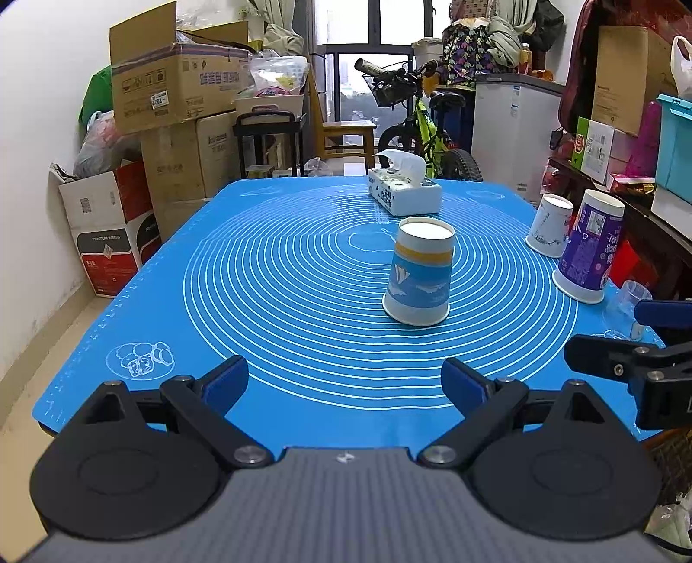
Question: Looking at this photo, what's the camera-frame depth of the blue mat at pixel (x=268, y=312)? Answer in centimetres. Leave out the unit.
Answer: 30.7

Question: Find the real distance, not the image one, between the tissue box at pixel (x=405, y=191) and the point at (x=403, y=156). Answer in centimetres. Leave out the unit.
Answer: 6.5

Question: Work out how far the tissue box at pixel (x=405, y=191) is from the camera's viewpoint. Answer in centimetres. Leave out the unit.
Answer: 48.1

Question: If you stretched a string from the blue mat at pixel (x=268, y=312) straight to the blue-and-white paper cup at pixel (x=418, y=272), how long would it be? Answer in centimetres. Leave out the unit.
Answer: 14.7

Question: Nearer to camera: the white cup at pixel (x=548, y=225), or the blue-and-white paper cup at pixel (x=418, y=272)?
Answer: blue-and-white paper cup

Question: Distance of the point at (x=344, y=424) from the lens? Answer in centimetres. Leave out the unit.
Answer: 20.4

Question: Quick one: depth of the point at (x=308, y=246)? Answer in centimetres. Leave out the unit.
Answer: 42.1

